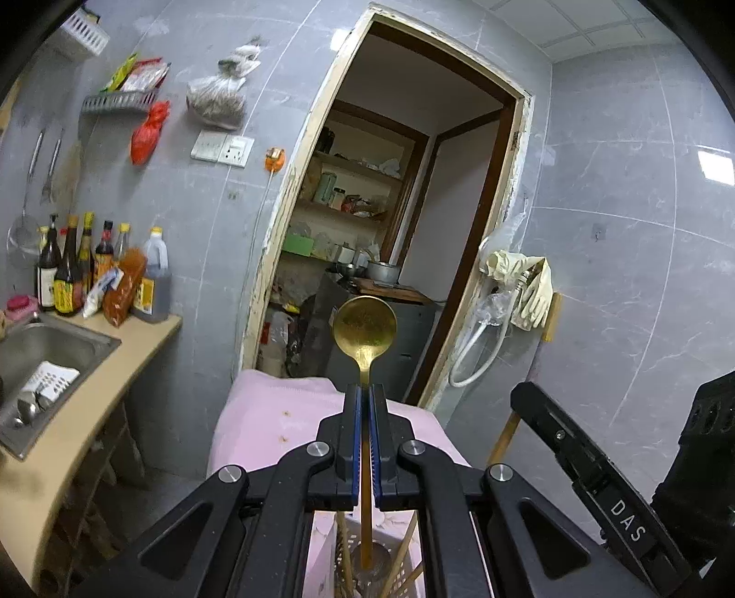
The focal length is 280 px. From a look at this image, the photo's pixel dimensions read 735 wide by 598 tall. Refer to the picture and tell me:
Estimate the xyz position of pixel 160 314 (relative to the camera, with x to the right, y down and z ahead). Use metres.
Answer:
(-0.558, -0.017, 0.635)

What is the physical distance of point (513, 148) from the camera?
835 millimetres

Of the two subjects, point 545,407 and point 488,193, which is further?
point 488,193

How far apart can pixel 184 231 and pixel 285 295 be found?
141.7 cm

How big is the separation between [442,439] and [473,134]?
165.4 cm

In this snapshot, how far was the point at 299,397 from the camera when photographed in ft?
1.843

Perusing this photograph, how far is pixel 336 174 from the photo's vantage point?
193.5 cm

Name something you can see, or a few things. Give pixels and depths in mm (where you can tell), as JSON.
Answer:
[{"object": "white hose", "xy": [496, 349], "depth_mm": 911}, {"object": "open doorway", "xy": [414, 221], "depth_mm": 1927}, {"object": "white slotted utensil holder", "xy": [404, 580]}, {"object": "pink cloth", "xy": [276, 414], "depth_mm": 486}, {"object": "gold spoon", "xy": [365, 329], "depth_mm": 124}, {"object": "steel sink", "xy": [55, 350]}]

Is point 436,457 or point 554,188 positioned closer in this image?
point 436,457

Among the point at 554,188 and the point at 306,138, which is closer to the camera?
the point at 306,138

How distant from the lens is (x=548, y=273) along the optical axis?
0.745m

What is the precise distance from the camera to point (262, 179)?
0.669 m

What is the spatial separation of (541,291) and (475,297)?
0.865ft

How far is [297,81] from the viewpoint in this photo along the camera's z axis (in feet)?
1.910

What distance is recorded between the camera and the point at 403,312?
53.11 inches

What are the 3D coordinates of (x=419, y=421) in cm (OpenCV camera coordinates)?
(13.6, 24.1, 64.5)

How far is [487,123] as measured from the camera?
48.00 inches

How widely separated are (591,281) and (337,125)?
1989 millimetres
